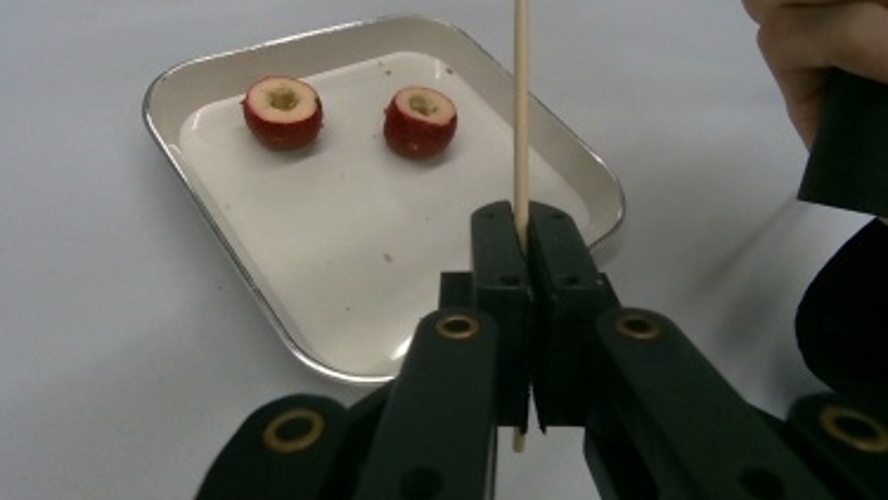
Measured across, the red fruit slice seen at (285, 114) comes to 1 inch.
